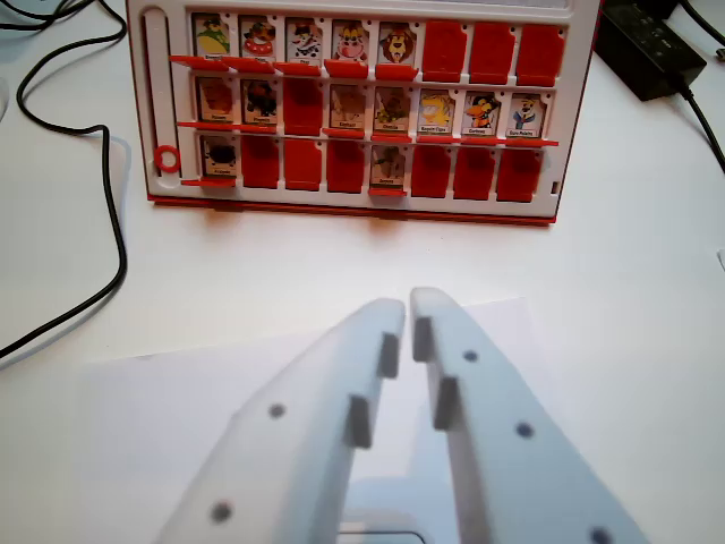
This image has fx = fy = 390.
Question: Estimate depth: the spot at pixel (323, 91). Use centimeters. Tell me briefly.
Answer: Along the camera's viewing axis, the spot at pixel (323, 91) is 27.0 centimetres out.

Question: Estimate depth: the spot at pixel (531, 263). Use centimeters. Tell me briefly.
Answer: Along the camera's viewing axis, the spot at pixel (531, 263) is 28.6 centimetres out.

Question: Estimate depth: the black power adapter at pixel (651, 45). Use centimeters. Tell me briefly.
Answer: Along the camera's viewing axis, the black power adapter at pixel (651, 45) is 34.8 centimetres out.

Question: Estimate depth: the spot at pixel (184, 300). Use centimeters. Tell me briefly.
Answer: Along the camera's viewing axis, the spot at pixel (184, 300) is 27.0 centimetres out.

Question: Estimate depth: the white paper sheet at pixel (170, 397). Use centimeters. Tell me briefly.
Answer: Along the camera's viewing axis, the white paper sheet at pixel (170, 397) is 24.0 centimetres out.

